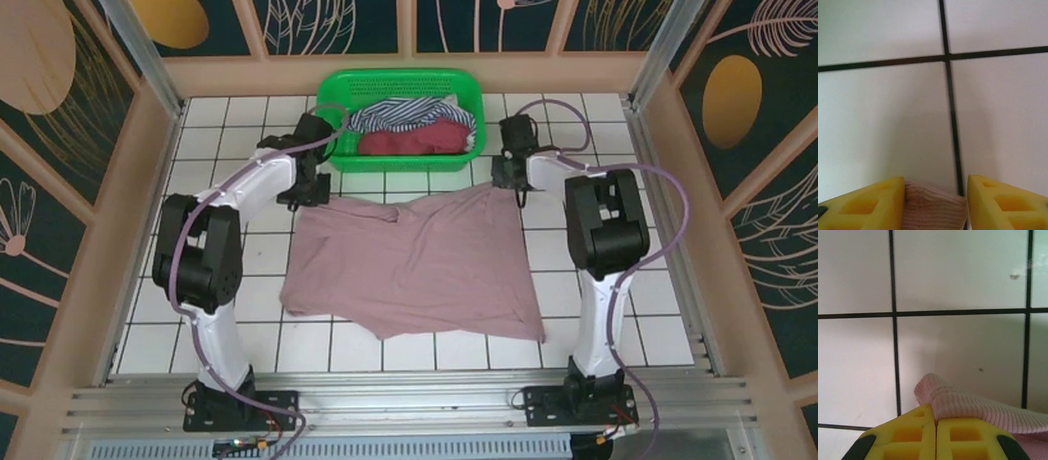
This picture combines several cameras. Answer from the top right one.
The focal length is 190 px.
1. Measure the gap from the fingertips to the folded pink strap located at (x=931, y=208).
About 1.0 centimeters.
